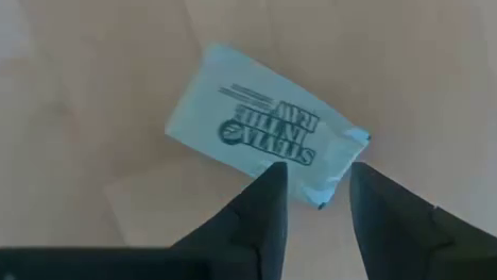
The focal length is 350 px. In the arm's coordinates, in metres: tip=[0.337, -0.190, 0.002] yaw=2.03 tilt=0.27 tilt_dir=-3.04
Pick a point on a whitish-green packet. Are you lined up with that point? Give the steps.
Whitish-green packet: at (263, 138)
Where the gripper would land: (310, 180)
Gap right in the picture ≈ -0.017 m
Gap up in the picture ≈ 0.014 m
Picture right, in the arm's axes = (cos(yaw), sin(yaw)) = (cos(2.03), sin(2.03)) = (-0.443, 0.896)
Picture up, in the arm's axes = (-sin(yaw), cos(yaw)) = (-0.896, -0.443)
Move = gap right × picture right + gap up × picture up = -0.017 × (-0.443, 0.896) + 0.014 × (-0.896, -0.443) = (-0.005, -0.021) m
Target = tip + move = (0.337, -0.190) + (-0.005, -0.021) = (0.332, -0.211) m
Distance to move = √((-0.005)² + (-0.021)²) = 0.022 m
Lined up (within 0.02 m)? 0.022 ≥ 0.02, so no
